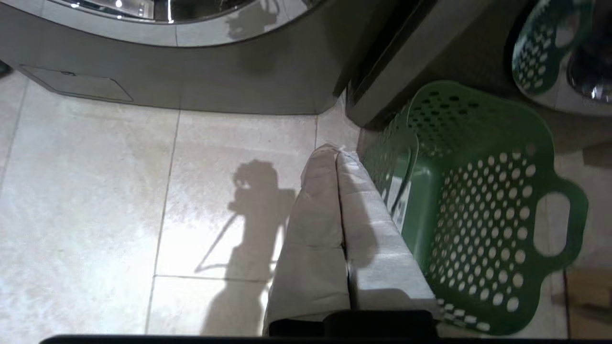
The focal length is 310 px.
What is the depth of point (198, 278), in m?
0.688
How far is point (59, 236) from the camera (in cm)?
66.4
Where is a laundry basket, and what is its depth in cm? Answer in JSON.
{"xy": [483, 176], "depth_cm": 64.4}
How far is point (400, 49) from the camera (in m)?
0.491
